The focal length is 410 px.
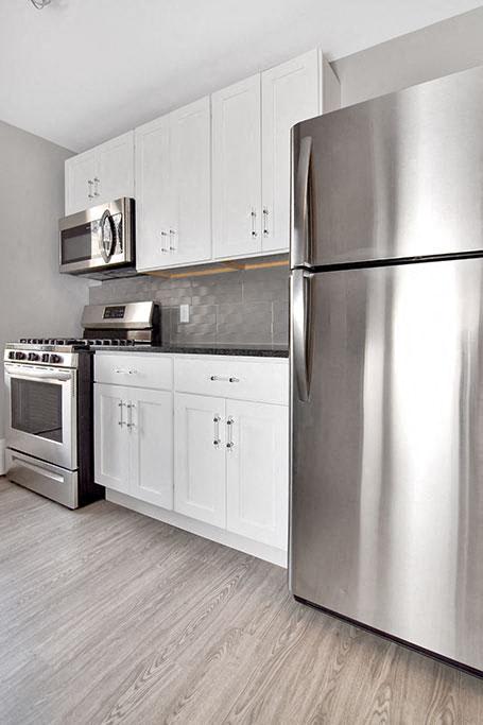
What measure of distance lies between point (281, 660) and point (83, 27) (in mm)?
2721

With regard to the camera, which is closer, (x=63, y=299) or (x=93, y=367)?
(x=93, y=367)

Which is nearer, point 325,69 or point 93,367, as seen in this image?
point 325,69

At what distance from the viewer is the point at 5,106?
2633mm

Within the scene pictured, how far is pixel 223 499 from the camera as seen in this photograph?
72.2 inches

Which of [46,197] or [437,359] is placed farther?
[46,197]

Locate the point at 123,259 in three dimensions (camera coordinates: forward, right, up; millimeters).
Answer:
(2574, -742, 648)

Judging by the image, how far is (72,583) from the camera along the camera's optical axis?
5.39ft

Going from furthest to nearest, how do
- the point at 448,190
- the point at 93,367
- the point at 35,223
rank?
the point at 35,223, the point at 93,367, the point at 448,190

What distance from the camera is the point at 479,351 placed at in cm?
109

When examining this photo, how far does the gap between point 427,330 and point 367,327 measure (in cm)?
17

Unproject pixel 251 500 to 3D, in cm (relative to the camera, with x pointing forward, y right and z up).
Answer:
(175, 4, -59)

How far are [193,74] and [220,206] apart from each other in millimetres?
773

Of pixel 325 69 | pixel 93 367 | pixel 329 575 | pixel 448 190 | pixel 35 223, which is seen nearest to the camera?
pixel 448 190

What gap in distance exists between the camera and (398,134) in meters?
1.18

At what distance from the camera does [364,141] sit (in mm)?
1236

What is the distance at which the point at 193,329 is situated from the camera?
8.81 feet

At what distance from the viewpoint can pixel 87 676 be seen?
3.93 feet

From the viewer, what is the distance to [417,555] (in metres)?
1.19

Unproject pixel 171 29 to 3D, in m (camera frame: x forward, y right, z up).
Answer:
(1.91, -0.33, 1.56)

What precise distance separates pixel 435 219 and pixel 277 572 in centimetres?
148

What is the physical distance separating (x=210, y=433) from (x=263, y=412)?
1.03 ft

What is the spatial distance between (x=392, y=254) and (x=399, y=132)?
0.35m
